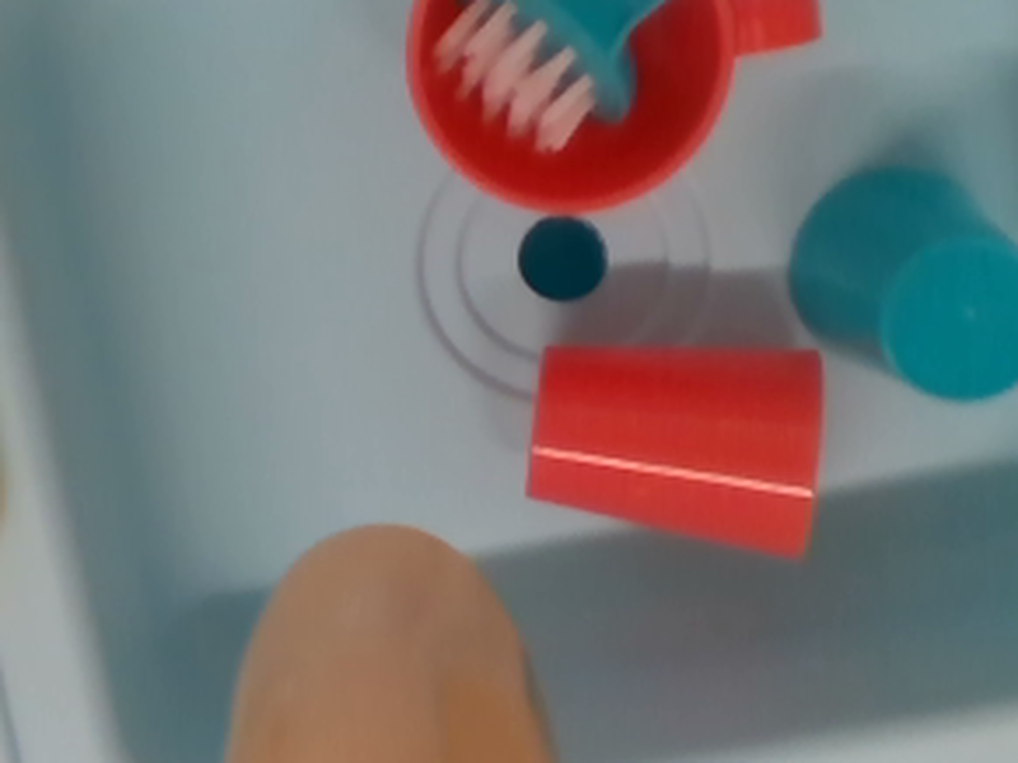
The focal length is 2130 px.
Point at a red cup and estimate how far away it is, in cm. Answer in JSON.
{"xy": [659, 439], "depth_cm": 40.3}
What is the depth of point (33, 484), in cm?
37.3
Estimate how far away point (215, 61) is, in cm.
41.8
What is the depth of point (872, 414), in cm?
43.6
